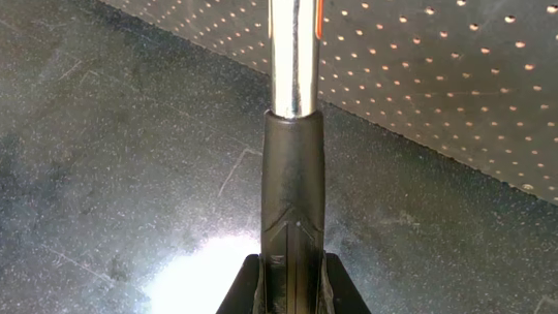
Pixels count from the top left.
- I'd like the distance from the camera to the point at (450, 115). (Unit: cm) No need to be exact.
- I'd estimate 26 centimetres.
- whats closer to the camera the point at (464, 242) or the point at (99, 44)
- The point at (464, 242) is closest.
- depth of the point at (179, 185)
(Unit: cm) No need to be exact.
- The camera is 36 centimetres from the point at (179, 185).
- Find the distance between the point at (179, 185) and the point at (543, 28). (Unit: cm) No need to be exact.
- Roughly 32 centimetres in a straight line.
